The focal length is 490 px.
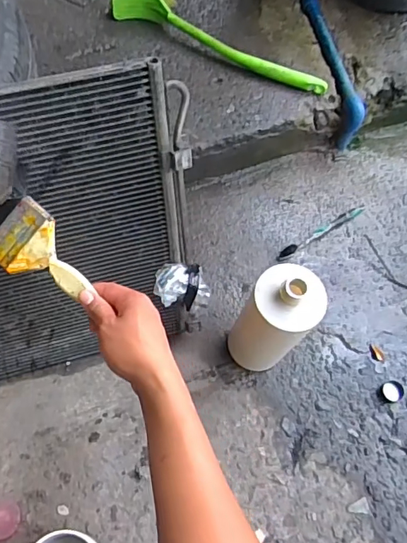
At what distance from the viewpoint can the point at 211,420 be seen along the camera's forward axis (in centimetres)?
66.6

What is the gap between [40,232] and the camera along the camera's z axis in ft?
1.513

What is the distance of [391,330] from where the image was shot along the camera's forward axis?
0.744 metres

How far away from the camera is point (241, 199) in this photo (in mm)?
828

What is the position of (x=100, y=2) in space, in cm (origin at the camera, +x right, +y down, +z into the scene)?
(-18.3, -46.7, 87.3)

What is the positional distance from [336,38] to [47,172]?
1.982 feet

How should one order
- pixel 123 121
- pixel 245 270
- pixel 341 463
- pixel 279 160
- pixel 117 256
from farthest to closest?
pixel 279 160
pixel 245 270
pixel 341 463
pixel 117 256
pixel 123 121

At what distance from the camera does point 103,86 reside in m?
0.453

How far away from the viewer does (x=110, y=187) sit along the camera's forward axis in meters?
0.527

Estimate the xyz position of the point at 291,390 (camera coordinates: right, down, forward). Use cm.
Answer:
(12.4, 17.0, 69.3)

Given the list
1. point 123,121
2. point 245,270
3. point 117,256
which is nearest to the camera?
point 123,121

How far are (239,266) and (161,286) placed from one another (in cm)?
20.7

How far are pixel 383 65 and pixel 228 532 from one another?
0.790m

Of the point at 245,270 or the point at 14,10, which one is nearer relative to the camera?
the point at 14,10

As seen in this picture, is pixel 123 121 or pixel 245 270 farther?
pixel 245 270

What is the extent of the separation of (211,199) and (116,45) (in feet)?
0.985

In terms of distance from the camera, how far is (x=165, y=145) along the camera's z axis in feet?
1.664

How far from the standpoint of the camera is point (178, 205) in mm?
567

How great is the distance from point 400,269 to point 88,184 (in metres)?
0.520

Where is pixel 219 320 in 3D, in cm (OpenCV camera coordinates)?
(2.3, 7.5, 72.8)

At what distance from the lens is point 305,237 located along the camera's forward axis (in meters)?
0.805

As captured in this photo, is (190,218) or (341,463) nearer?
(341,463)

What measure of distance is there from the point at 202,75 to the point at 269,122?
137mm
